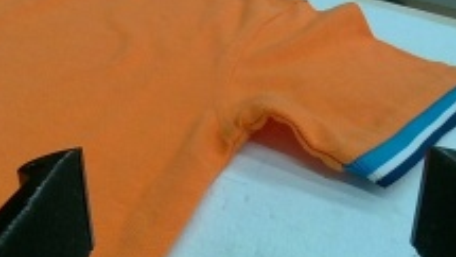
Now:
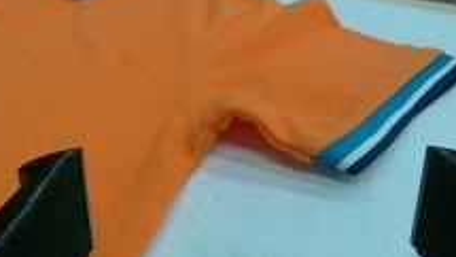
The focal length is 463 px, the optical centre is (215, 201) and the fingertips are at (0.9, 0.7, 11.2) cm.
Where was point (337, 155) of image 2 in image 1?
[369, 166]
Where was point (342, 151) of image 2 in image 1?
[374, 162]
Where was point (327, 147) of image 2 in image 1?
[359, 157]
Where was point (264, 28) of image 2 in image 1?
[298, 32]
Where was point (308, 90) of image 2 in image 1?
[340, 98]
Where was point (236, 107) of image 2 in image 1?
[271, 108]
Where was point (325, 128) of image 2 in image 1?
[357, 137]
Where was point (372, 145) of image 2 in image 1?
[403, 159]
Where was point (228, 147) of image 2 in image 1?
[259, 148]
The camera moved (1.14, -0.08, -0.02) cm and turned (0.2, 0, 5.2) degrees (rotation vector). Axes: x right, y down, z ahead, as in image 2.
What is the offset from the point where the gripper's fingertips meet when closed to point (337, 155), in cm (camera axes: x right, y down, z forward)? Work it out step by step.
Same point in image 1: (369, 166)
Lens distortion: small
Without the rotation = (369, 166) rotated by (-0.2, 0, -5.2) degrees = (365, 154)
Parallax in x = 365 − 337 = 28 px
Pixels from centre = 365 − 215 = 150 px
Depth = (focal length × move right − pixels from centre × move ahead) ÷ parallax = (463 × 1.14 − 150 × (-0.02)) ÷ 28 = (527.82 − (-3)) ÷ 28 = 530.82 ÷ 28 = 19.0 cm
Right of the camera = (x − centre x) × depth ÷ focal length = (337 − 215) × 19.0 ÷ 463 = 5.0 cm
Down from the camera = (y − centre y) × depth ÷ focal length = (155 − 201) × 19.0 ÷ 463 = -1.9 cm
Offset = (right, down, depth) − fingertips = (5.0, -1.9, 19.0) − (0.9, 0.7, 11.2) = (4.1, -2.6, 7.8) cm
Between the fingers? no
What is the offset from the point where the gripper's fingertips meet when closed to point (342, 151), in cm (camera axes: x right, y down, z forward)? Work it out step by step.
Same point in image 1: (374, 162)
Lens distortion: small
Without the rotation = (374, 162) rotated by (-0.2, 0, -5.2) degrees = (370, 149)
Parallax in x = 370 − 342 = 28 px
Pixels from centre = 370 − 215 = 155 px
Depth = (focal length × move right − pixels from centre × move ahead) ÷ parallax = (463 × 1.14 − 155 × (-0.02)) ÷ 28 = (527.82 − (-3.1)) ÷ 28 = 530.92 ÷ 28 = 19.0 cm
Right of the camera = (x − centre x) × depth ÷ focal length = (342 − 215) × 19.0 ÷ 463 = 5.2 cm
Down from the camera = (y − centre y) × depth ÷ focal length = (151 − 201) × 19.0 ÷ 463 = -2.1 cm
Offset = (right, down, depth) − fingertips = (5.2, -2.1, 19.0) − (0.9, 0.7, 11.2) = (4.3, -2.8, 7.8) cm
Between the fingers? no
